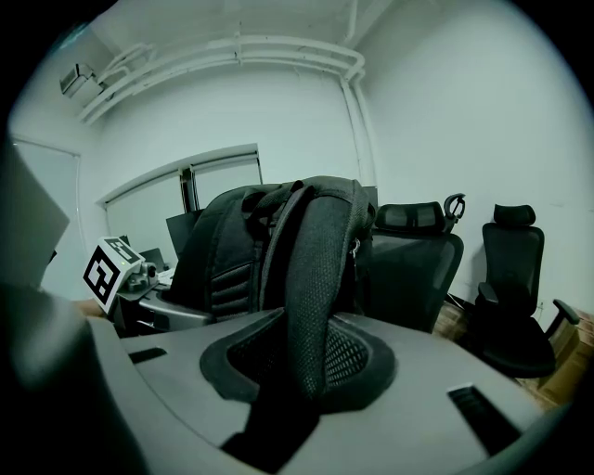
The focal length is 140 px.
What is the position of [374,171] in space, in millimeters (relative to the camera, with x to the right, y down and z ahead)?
(983, -899, 1578)

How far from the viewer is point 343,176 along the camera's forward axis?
1.526 metres

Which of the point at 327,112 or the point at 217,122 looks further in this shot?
the point at 327,112

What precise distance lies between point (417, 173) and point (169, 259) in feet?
8.808

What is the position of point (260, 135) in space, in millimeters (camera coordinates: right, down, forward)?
(-399, -1095, 1240)

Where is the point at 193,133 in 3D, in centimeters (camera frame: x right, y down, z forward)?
(-110.6, -113.2, 105.1)

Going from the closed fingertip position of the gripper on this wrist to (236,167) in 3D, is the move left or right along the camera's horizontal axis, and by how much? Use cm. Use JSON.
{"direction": "left", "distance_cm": 71.0}

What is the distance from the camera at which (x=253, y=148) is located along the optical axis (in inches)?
52.59

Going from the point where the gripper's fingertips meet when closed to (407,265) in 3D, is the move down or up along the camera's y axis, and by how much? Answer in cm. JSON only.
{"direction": "down", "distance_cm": 7.2}

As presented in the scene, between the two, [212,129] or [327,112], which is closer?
[212,129]

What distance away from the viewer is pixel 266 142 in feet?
4.160

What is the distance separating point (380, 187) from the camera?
1587mm

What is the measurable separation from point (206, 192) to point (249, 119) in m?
0.937

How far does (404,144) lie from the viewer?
1.158 metres

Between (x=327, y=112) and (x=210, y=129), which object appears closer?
(x=210, y=129)

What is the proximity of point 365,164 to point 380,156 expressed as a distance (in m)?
0.238

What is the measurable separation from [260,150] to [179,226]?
1.049m

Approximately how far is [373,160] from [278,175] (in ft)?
4.066

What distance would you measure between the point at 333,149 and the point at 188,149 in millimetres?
1593

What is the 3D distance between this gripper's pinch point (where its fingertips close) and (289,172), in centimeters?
148.3

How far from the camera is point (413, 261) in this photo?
22.47 inches

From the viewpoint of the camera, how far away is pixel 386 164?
1.422 m

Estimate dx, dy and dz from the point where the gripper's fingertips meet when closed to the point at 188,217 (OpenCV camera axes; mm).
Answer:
(-867, -236, 837)

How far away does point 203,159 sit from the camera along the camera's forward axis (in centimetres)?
122.9

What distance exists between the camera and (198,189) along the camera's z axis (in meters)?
1.347
